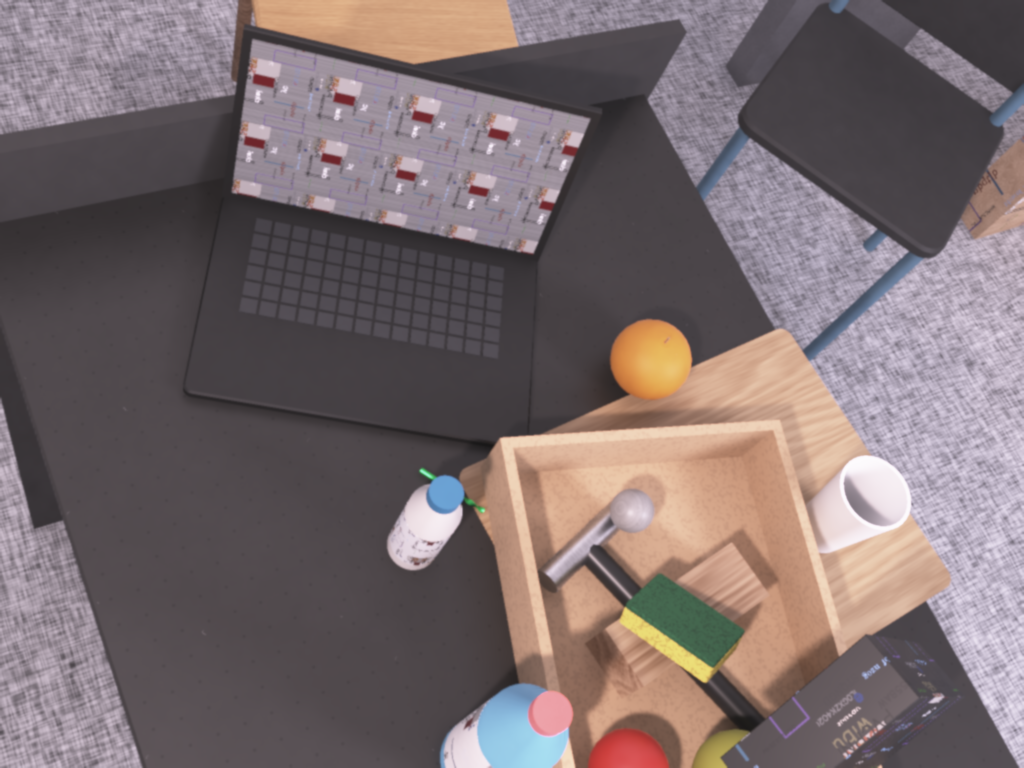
> Please tell me whether the point at <368, 339> or the point at <772, 1> is farther from the camera.
A. the point at <772, 1>
B. the point at <368, 339>
A
> Give me the depth of the bottle at <426, 523>.
A. 0.994 metres
B. 1.395 metres
C. 2.749 metres
D. 1.958 metres
A
> Which one is more in the foreground, the cup at <865, 496> or the point at <452, 50>?
A. the cup at <865, 496>
B. the point at <452, 50>
A
> Distance from the cup at <865, 496> to the bottle at <426, 523>?
A. 0.481 metres
B. 0.124 metres
C. 0.244 metres
A
> What is the distance between the camera and the point at <976, 142>?
A. 0.580 metres
B. 2.212 metres
C. 1.132 metres
D. 4.320 metres
B
